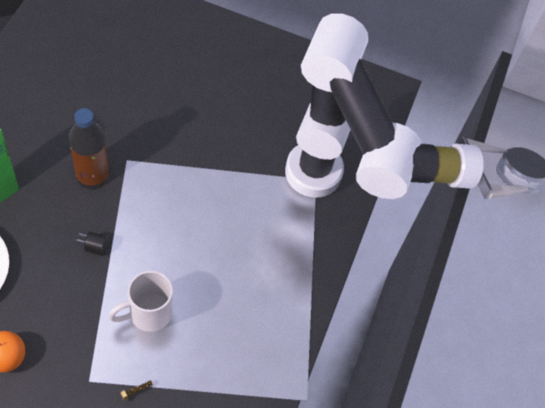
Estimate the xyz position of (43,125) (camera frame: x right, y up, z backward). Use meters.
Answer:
(-0.432, 0.149, -1.638)

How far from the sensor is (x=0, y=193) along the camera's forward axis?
5.013ft

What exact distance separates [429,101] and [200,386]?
167.0 centimetres

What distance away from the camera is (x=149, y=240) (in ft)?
5.05

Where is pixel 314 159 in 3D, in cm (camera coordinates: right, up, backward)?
(7.5, 8.0, -154.4)

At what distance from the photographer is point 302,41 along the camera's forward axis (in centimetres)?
180.3

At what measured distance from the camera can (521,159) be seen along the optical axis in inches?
55.73

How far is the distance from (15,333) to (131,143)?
418 millimetres

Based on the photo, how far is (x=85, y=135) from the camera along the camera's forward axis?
4.751 ft

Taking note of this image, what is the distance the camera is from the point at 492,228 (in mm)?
2616

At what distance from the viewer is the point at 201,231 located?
155.8 cm

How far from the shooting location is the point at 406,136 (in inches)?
52.56

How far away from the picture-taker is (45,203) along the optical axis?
1557 millimetres

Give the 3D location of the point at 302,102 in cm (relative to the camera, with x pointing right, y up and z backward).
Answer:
(6.1, 20.3, -172.6)

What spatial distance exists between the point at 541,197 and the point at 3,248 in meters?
1.78
